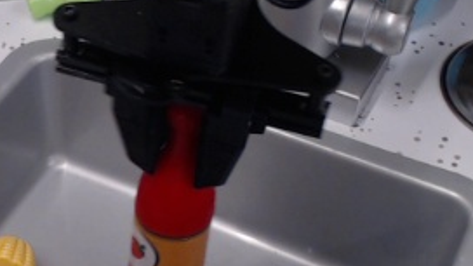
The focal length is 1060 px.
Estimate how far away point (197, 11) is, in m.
0.337
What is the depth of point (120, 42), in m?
0.367
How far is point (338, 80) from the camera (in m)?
0.356
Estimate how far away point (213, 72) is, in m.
0.358
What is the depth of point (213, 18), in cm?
33.8
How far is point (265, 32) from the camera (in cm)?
36.9
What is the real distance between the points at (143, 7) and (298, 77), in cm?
6.1
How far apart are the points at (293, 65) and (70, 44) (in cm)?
8.1
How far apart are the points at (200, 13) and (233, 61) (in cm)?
3.1
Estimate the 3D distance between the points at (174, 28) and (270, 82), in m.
0.038
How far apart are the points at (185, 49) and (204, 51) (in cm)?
0.7
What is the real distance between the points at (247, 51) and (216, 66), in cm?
1.6
